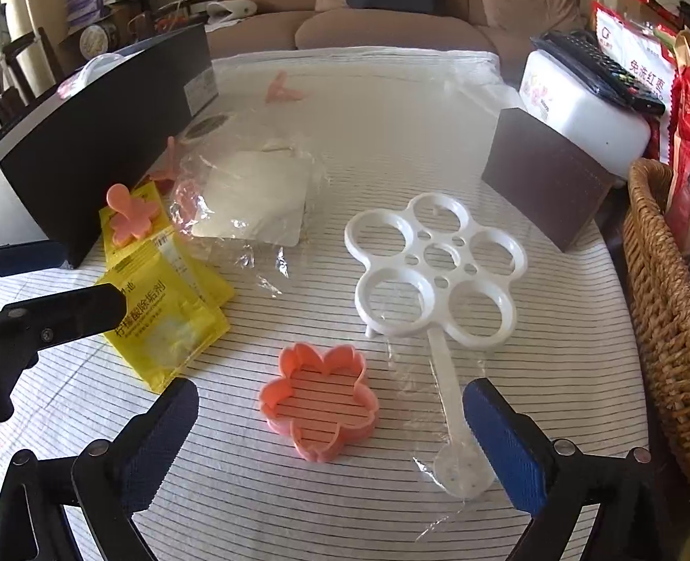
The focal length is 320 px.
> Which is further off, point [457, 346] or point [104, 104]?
point [104, 104]
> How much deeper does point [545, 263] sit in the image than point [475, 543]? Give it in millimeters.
93 mm
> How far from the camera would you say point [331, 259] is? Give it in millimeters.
198 mm
